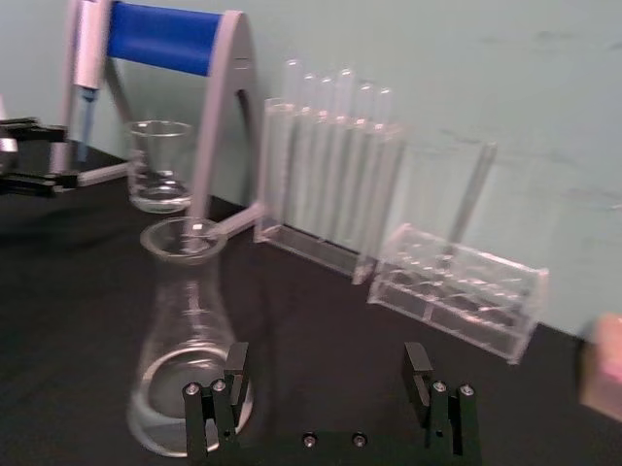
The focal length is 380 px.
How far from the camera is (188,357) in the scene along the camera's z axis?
0.236 meters

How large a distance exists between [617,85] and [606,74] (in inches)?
0.53

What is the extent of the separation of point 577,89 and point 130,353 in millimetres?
459

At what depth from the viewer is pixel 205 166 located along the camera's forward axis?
440 mm

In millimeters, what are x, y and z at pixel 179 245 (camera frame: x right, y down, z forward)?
(-79, 7, 235)

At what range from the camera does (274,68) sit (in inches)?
19.69

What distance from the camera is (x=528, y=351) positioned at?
38.9cm

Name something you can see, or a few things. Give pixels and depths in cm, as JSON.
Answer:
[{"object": "flask", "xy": [186, 340], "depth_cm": 23.4}]

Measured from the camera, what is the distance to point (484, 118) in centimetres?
39.1

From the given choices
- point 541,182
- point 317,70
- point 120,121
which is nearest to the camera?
point 541,182

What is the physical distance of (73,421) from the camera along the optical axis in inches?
10.35

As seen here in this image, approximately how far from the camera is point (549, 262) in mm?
406

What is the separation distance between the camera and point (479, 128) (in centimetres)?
39.7

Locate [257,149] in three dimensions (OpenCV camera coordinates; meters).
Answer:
(-0.069, -0.112, 0.516)

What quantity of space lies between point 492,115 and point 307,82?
0.647 ft

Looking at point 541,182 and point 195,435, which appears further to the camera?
point 541,182

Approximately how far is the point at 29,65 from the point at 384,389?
0.950m

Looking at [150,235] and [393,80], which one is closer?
[150,235]
